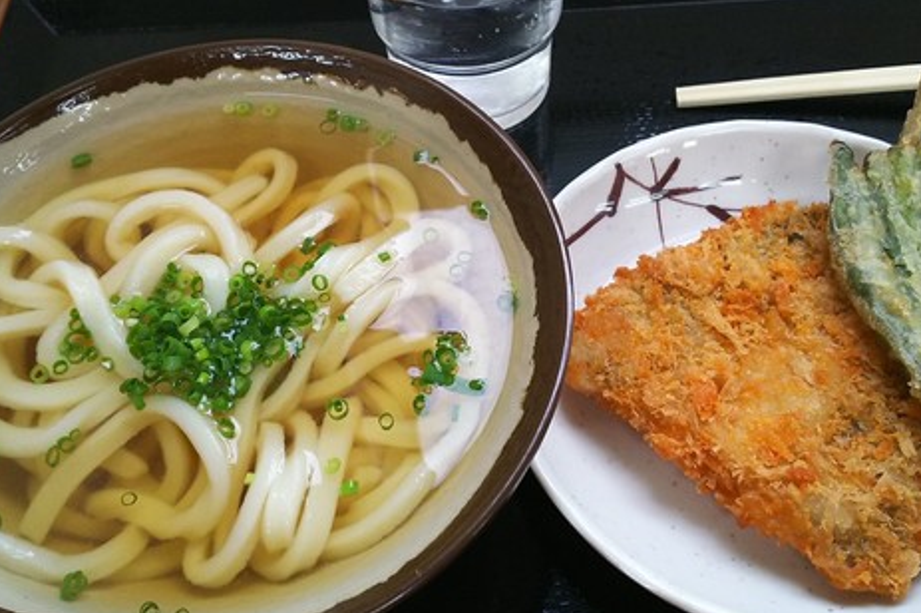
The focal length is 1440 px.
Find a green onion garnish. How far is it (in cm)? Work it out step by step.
Pixel: (209, 337)
Endpoints: (134, 355), (315, 315)
Apparent span = sqrt((315 - 134)**2 + (355 - 315)**2) = 185 px
Actual span ~ 4.6 cm
Distance from the camera = focal length * actual span / apparent span = 1440 * 4.6 / 185 = 35.8 cm
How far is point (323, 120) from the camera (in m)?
0.40
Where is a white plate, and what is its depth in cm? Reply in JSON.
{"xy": [693, 520], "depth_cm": 37.8}
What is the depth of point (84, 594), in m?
0.33
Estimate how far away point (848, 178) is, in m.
0.40
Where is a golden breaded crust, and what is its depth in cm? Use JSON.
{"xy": [774, 395], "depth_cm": 37.8}
